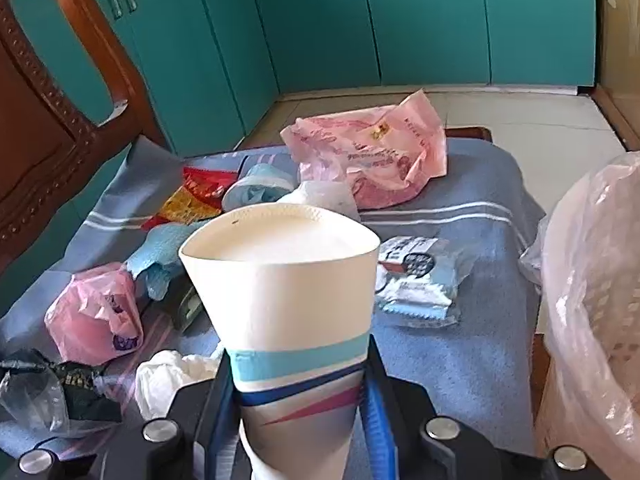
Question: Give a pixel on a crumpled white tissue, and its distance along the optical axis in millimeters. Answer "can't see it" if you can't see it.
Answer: <164, 381>, 206 millimetres

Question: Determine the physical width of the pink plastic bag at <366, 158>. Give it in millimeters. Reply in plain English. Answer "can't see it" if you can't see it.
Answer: That'd be about 84 millimetres.

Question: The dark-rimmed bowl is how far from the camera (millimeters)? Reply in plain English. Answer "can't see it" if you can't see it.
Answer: can't see it

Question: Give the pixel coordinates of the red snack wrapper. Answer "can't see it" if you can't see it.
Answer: <192, 200>

